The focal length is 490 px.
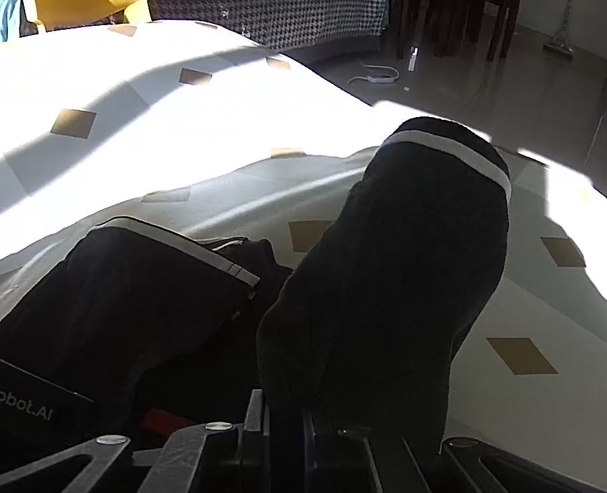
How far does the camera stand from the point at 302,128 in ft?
2.065

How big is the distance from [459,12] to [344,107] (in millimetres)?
2089

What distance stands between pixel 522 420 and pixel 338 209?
0.763ft

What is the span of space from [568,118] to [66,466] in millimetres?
2401

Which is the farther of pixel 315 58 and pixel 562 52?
pixel 562 52

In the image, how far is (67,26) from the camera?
0.671 metres

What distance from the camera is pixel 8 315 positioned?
0.261 meters

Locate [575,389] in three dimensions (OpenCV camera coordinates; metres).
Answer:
(0.178, 0.089, 0.276)

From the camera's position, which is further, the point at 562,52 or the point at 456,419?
the point at 562,52

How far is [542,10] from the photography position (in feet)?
12.187

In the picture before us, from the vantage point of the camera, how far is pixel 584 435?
23.9cm

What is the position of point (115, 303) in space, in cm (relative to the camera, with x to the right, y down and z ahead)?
(-10.9, 3.2, 27.1)

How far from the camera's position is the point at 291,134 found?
0.613 meters

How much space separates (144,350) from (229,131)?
38.3 cm

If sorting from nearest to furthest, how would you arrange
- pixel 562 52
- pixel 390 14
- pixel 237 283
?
1. pixel 237 283
2. pixel 390 14
3. pixel 562 52

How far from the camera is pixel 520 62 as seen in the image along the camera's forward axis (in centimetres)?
285.0

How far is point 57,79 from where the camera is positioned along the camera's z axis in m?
0.536
